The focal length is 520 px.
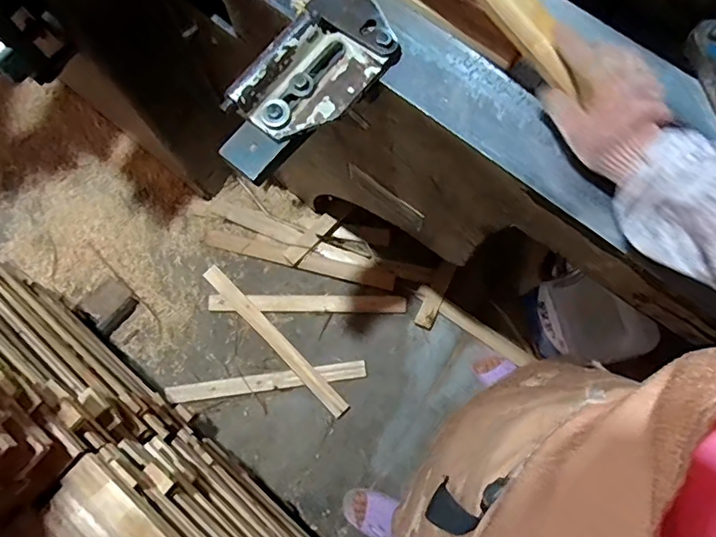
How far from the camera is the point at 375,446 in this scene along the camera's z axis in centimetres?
124.7

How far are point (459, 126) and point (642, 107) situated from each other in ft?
0.59

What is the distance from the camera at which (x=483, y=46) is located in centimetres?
59.1

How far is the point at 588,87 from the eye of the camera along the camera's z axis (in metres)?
0.52

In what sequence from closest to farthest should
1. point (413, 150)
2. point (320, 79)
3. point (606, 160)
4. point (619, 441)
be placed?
point (619, 441) → point (606, 160) → point (320, 79) → point (413, 150)

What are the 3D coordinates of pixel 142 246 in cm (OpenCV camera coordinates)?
(-57.1, -5.7, 138.4)

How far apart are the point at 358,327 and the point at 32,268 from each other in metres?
0.86

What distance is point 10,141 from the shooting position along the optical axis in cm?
144.5

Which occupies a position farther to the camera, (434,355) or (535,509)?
(434,355)

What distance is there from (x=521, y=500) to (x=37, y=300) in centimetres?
99.3

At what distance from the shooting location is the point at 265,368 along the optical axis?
1298 mm

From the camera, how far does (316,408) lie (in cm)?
126.6

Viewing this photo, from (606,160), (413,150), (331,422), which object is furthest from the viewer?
(331,422)

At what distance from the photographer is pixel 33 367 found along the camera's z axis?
2.332 feet

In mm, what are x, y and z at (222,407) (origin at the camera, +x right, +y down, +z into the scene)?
(-333, 340, 1281)

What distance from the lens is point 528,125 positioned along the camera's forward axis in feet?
1.91

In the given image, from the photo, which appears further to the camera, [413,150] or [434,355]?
[434,355]

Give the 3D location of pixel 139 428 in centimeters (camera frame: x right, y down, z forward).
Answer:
(-35.0, 25.6, 83.6)

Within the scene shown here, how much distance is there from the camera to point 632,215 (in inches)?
20.16

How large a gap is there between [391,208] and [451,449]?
424 mm

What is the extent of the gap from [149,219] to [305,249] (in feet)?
1.43

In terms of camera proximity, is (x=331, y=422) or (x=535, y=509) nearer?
(x=535, y=509)

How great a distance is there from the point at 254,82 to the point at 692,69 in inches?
18.59
